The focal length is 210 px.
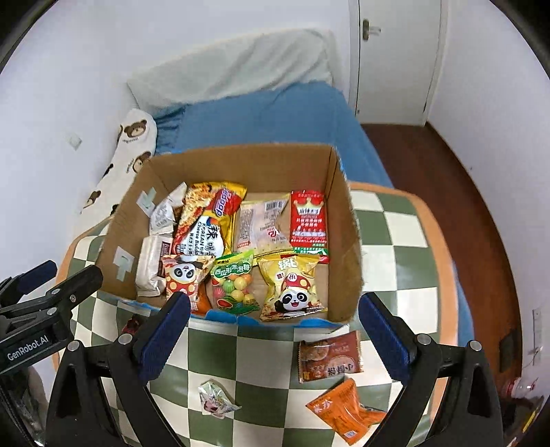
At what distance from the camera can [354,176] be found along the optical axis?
2.668 feet

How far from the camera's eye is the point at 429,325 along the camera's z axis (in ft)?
0.785

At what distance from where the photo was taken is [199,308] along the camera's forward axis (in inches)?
10.17

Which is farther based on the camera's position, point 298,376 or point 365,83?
point 365,83

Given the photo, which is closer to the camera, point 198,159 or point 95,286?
point 95,286

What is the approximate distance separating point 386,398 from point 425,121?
2437 millimetres

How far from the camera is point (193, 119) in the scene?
4.026ft

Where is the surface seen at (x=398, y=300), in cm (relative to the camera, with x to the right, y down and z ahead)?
(19.0, 11.5, 26.9)

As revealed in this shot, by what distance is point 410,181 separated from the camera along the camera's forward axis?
4.434 ft

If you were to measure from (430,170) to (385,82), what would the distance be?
843 mm

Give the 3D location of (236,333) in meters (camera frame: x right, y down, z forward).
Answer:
(-0.054, 0.155, 0.268)

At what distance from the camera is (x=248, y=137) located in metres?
1.039

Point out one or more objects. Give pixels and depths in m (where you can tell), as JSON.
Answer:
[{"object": "brown packet", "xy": [329, 356], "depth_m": 0.241}, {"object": "orange packet", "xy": [344, 411]}, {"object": "small pale packet", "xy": [215, 399], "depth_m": 0.221}, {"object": "cardboard box", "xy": [341, 213], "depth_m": 0.274}, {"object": "yellow panda bag", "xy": [292, 286], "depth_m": 0.255}]

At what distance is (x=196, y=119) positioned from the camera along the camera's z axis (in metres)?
1.223

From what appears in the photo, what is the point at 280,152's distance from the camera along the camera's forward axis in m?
0.320

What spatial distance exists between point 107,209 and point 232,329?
38.83 inches

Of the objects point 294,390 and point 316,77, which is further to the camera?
point 316,77

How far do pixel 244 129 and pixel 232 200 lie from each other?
0.870 metres
